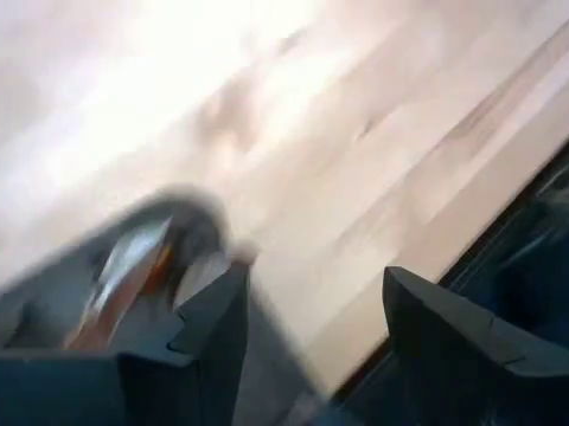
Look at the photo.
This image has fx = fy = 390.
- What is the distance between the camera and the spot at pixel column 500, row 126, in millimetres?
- 360 millimetres.
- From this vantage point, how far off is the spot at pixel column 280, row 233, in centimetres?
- 28.7 centimetres.
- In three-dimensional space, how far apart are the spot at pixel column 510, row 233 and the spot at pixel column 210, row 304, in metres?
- 0.358 metres.
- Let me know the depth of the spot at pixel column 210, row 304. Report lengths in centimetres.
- 7.8 centimetres.
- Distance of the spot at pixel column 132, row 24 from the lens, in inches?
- 9.6 inches.
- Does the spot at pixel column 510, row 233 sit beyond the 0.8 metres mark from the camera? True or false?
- False.
